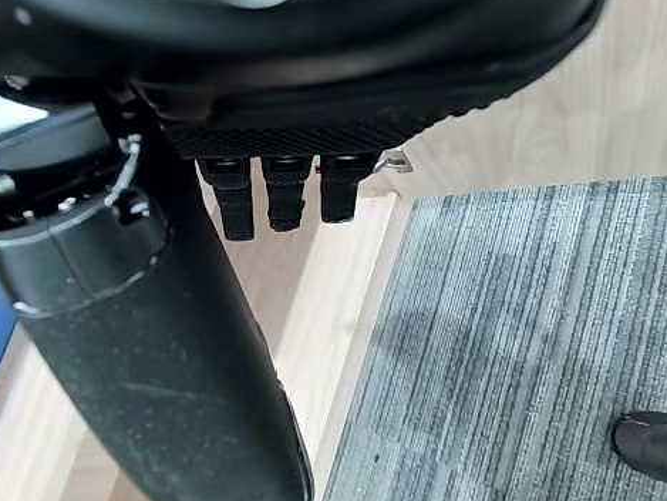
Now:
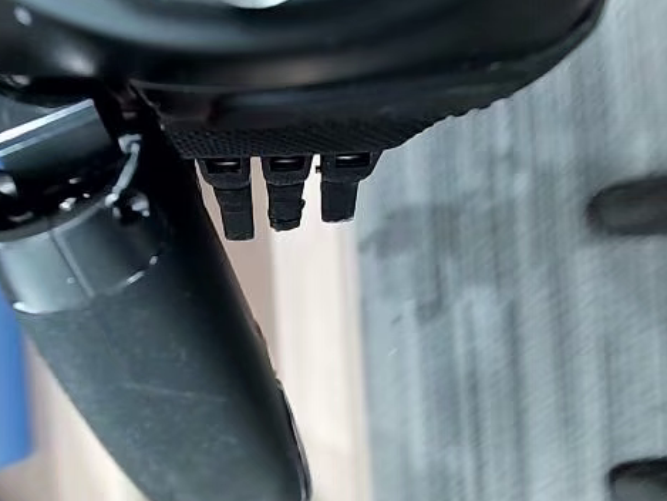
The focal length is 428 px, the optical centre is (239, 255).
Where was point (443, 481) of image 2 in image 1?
out of view
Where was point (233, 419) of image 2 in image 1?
on the gripper
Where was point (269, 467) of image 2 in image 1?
on the gripper
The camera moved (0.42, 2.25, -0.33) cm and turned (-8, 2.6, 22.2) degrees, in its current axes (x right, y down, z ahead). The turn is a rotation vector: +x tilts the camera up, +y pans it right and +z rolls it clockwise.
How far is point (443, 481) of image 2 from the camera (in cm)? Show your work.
Same point in image 1: out of view, so can't triangulate
Depth by eye ≈ 59.6 cm
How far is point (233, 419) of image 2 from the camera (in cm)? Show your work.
Same point in image 1: it moves with the camera, so can't triangulate
Depth by eye ≈ 8.4 cm
